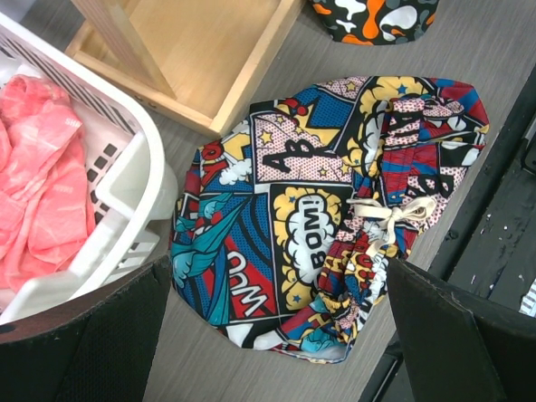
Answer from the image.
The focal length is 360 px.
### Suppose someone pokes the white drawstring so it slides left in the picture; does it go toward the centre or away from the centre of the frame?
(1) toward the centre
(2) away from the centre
(1)

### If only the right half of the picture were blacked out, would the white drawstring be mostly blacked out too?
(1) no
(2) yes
(2)

